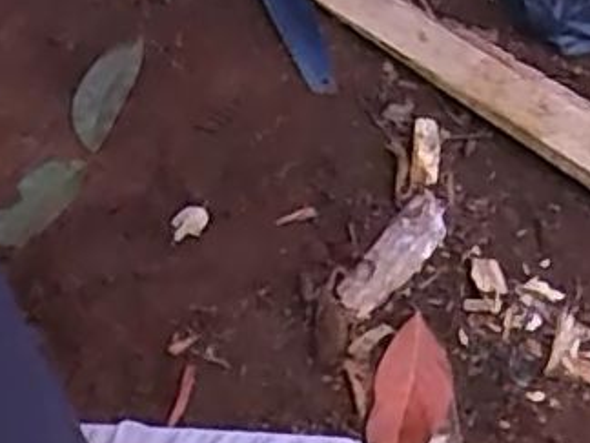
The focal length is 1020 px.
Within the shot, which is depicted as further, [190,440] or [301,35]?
[301,35]

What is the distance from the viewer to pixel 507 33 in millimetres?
1002

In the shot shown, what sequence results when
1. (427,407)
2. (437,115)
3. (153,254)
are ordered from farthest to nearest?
(437,115) → (153,254) → (427,407)

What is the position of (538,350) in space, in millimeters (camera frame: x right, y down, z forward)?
(182, 98, 751)

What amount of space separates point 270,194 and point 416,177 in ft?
0.407

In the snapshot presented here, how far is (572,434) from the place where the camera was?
2.289 ft

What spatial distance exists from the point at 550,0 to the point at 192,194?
429 millimetres

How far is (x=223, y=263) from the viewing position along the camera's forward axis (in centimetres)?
78.8

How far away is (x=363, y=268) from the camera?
79.3 cm

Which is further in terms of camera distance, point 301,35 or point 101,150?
point 301,35

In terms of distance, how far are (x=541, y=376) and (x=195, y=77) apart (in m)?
0.404

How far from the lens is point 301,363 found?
2.438 ft

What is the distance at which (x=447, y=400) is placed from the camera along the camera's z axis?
717 millimetres

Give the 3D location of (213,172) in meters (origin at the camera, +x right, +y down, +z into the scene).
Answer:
(-0.064, -0.040, 0.847)

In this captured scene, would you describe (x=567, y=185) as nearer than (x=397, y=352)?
No

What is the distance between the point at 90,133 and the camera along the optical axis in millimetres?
868

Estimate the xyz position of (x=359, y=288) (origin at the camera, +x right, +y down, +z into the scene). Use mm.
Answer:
(49, 51, 778)

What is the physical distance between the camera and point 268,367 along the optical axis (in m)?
0.738

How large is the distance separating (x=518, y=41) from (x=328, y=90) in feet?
0.686

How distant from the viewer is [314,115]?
90.5 cm

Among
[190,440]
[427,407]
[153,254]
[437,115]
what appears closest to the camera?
[190,440]

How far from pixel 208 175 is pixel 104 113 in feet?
0.329

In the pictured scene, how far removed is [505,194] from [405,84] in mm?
149
